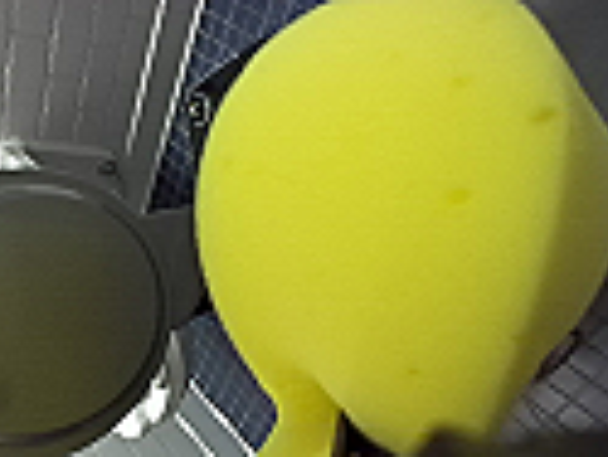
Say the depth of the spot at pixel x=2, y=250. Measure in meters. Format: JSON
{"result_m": 0.172}

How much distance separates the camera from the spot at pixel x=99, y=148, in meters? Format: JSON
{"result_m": 1.076}

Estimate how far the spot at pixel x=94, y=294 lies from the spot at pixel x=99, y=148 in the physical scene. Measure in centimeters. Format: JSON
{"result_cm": 100.1}

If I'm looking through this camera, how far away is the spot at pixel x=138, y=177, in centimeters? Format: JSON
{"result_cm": 119.8}

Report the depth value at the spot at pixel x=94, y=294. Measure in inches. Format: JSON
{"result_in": 7.7}

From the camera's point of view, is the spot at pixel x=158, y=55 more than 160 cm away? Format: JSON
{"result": false}

